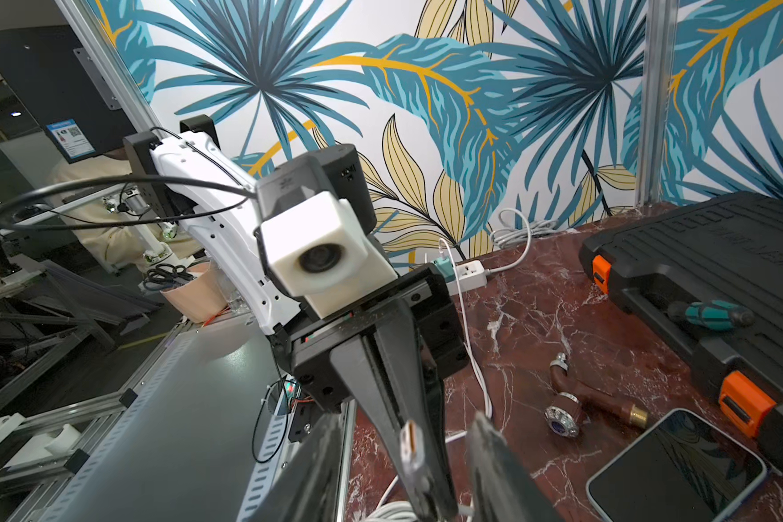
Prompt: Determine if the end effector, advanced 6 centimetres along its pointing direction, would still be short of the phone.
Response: Yes

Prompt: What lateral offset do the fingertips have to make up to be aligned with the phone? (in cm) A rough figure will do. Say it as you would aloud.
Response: Twenty-eight centimetres right

